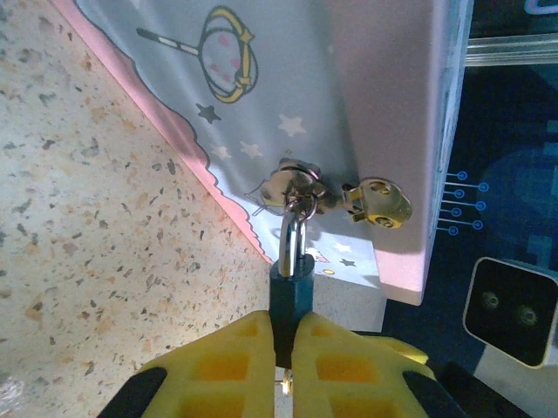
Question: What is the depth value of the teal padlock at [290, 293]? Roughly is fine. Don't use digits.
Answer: Eight centimetres

